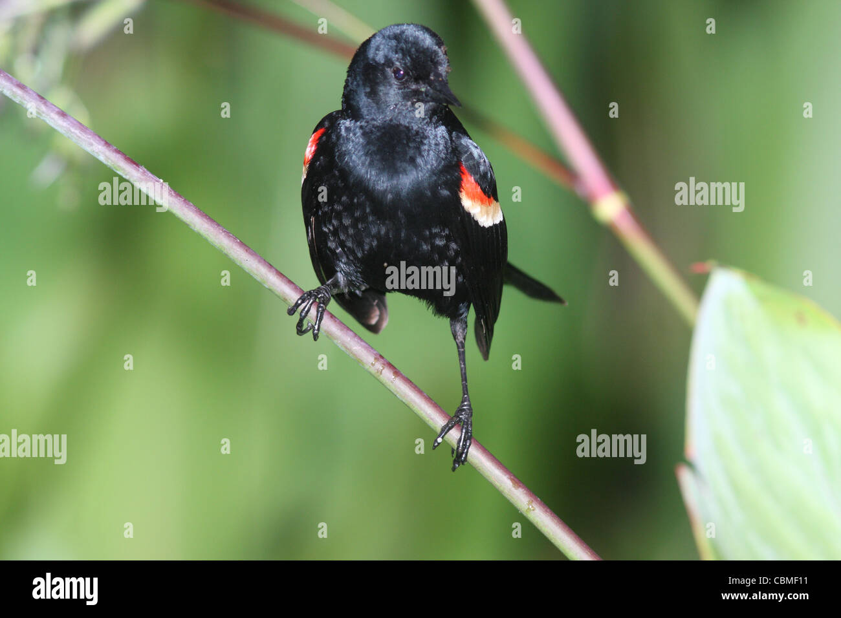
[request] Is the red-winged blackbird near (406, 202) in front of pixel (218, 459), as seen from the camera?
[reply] yes
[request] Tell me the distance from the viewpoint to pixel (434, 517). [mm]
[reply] 450 mm
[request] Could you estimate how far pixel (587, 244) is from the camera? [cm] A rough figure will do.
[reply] 49 cm
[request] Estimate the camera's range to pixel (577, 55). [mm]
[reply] 490 mm
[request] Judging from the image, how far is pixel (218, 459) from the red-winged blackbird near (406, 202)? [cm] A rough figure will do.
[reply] 17 cm
